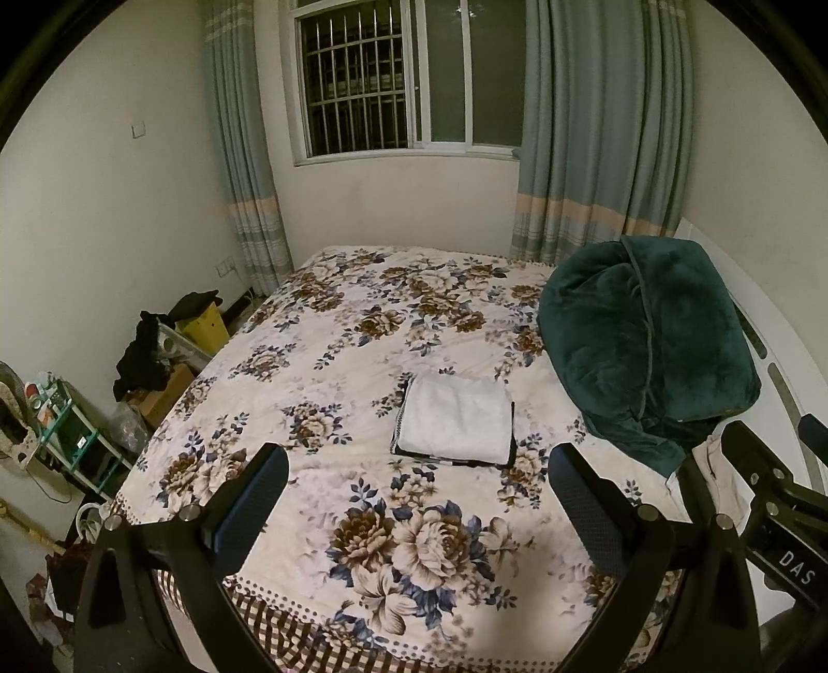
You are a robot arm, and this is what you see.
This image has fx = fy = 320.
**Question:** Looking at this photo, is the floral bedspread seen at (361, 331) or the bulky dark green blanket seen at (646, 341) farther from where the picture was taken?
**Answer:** The floral bedspread, it's more distant.

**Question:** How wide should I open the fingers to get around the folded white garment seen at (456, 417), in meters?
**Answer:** About 0.267m.

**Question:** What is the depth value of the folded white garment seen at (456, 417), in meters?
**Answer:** It's 0.710m away.

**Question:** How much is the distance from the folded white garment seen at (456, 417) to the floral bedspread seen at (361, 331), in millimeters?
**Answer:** Looks like 493mm.

